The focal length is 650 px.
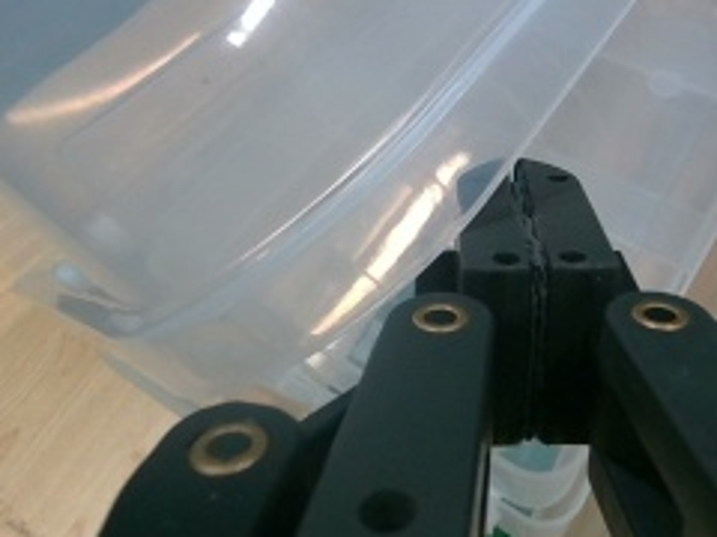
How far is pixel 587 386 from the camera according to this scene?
88 millimetres

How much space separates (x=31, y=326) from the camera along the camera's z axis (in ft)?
1.16

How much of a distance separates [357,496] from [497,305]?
0.132 ft

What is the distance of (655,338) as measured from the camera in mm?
69

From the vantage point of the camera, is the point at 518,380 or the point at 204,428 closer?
the point at 204,428

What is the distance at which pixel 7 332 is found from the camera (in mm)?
355

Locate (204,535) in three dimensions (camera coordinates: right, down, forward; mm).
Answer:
(-12, 21, 54)

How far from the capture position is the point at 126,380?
325mm

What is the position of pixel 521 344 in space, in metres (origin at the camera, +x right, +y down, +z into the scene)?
(0.022, 0.011, 0.088)

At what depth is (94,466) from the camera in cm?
30.6

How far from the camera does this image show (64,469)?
0.31 m

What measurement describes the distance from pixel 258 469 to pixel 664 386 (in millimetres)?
39

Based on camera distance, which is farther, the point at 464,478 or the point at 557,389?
the point at 557,389

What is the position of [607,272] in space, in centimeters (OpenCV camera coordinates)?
(3.4, 0.1, 8.4)

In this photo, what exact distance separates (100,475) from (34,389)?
0.197ft

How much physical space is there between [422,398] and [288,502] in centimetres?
1.5

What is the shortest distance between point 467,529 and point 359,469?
1.1cm

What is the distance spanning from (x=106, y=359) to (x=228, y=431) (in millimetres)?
288

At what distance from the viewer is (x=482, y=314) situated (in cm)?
7.8

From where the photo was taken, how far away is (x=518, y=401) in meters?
0.09

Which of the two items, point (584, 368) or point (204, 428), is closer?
point (204, 428)
